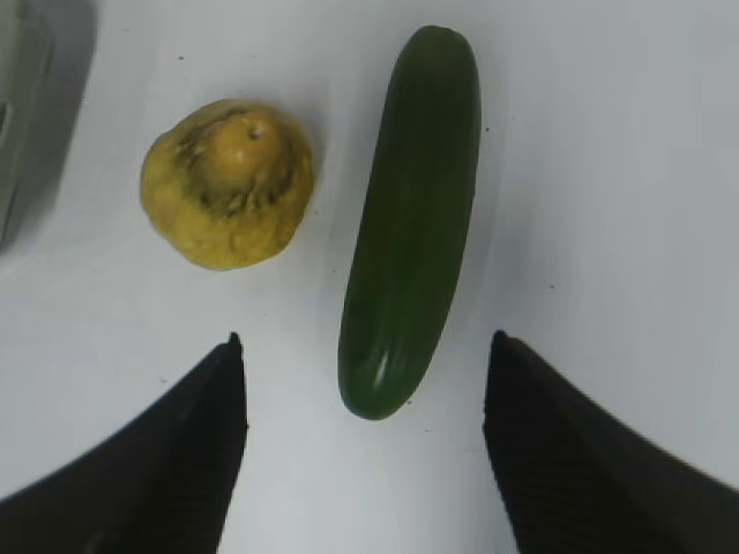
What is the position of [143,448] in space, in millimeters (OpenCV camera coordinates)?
(-31, 26, 78)

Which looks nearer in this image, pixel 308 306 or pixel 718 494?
pixel 718 494

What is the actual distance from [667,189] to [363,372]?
0.579 feet

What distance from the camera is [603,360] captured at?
275 millimetres

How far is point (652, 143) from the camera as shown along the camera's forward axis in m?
0.284

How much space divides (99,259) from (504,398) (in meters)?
0.228

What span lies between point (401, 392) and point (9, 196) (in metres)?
0.186

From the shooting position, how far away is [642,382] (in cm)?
27.4

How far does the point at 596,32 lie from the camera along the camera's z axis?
289 millimetres

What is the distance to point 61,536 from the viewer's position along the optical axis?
59 mm

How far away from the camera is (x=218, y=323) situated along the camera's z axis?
0.271 m

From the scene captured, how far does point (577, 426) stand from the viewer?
83 millimetres

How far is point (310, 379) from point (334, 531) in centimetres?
7.1

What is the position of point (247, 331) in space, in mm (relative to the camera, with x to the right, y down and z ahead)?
(-60, 36, 271)

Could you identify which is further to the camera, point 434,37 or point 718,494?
point 434,37

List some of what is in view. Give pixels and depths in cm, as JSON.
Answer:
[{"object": "pear", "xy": [228, 182], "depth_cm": 20.4}]

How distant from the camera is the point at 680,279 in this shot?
0.279 m
